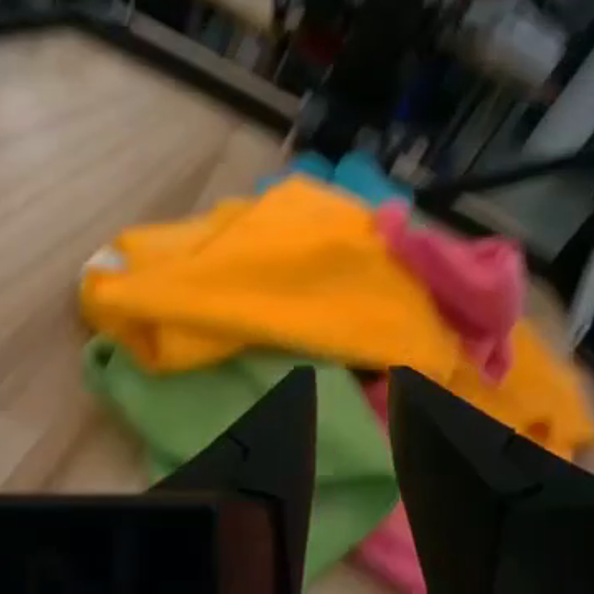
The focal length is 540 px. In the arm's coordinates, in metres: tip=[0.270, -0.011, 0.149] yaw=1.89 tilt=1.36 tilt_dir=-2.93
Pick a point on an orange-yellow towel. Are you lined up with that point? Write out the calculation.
Orange-yellow towel: pixel (274, 281)
Going straight down, the gripper lands: below the image
Error right in the image ≈ 0.007 m
Error up in the image ≈ 0.170 m
Image right, in the arm's axes = (cos(yaw), sin(yaw)) = (cos(1.89), sin(1.89)) = (-0.314, 0.949)
Image up, in the arm's axes = (-sin(yaw), cos(yaw)) = (-0.949, -0.314)
Move = error right * image right + error up * image up = 0.007 * (-0.314, 0.949) + 0.170 * (-0.949, -0.314) = (-0.164, -0.047) m
New position = tip + move = (0.270, -0.011) + (-0.164, -0.047) = (0.106, -0.058) m
Distance to move = sqrt((-0.164)^2 + (-0.047)^2) = 0.171 m
Lined up (within 0.02 m)? 0.171 >= 0.02, so no
